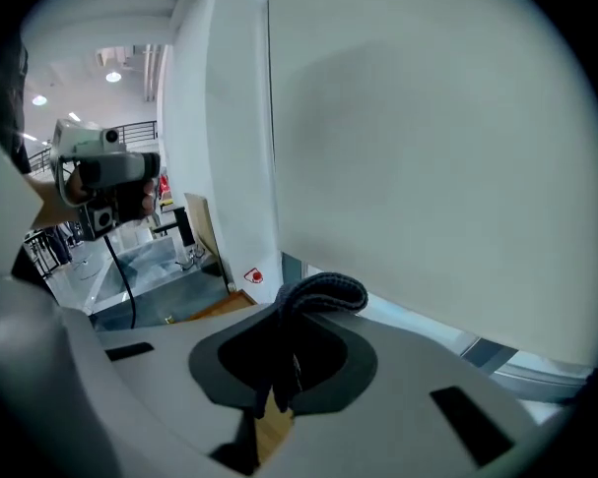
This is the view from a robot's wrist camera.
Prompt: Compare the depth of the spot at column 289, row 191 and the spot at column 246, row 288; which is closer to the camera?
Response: The spot at column 289, row 191

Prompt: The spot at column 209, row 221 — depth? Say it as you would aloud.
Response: Forty-nine centimetres

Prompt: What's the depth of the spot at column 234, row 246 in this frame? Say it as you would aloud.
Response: Fifty centimetres

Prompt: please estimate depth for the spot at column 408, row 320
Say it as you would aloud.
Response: Fifty-four centimetres

